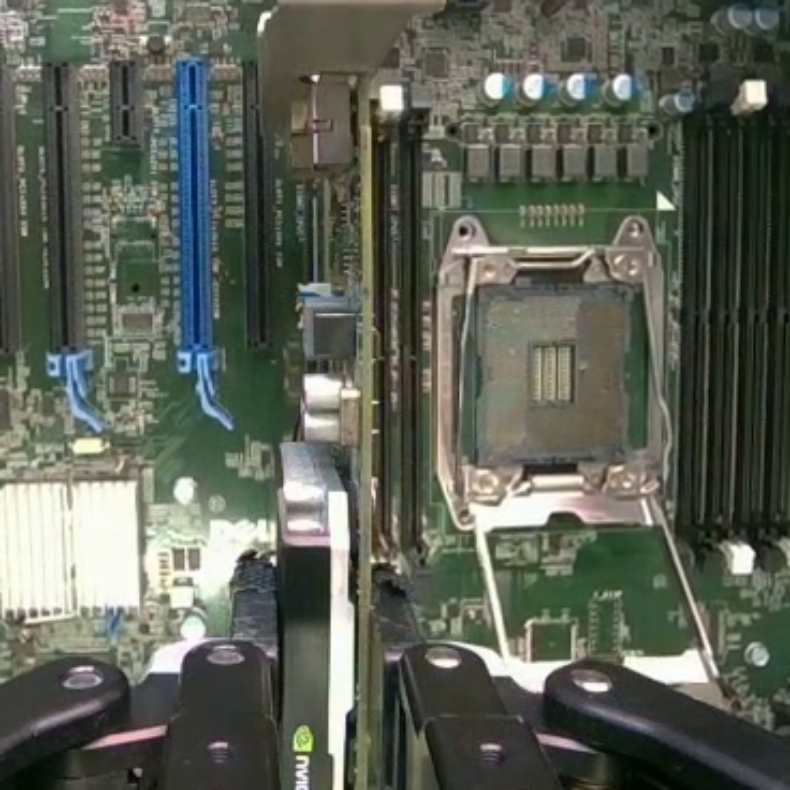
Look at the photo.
What's the minimum gripper opening that fits around the processor socket near (552,370)? Use inches. No need to be exact. Number only.
3

between the motherboard near (132,346) and the gpu near (316,604) which is further from camera
motherboard

If I'm looking through this camera, how far away is the processor socket near (552,370)? Use inches. No need to be exact. Number only.
11

